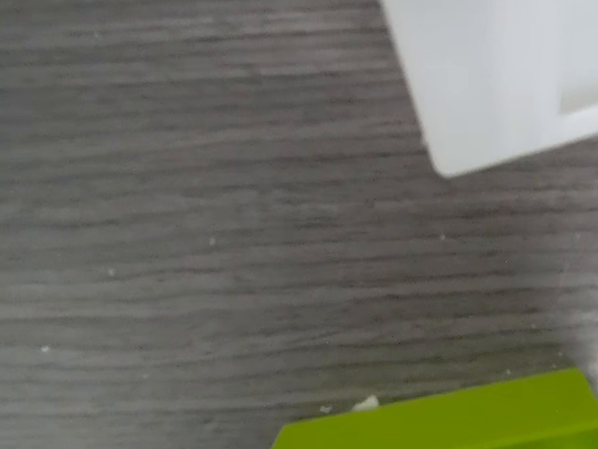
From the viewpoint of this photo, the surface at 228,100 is 93 millimeters away.
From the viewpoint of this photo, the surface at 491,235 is 82 millimeters away.
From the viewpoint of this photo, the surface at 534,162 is 78 millimeters away.
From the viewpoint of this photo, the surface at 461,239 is 84 millimeters away.
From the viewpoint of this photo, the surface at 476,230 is 83 millimeters away.
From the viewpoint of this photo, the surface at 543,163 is 77 millimeters away.
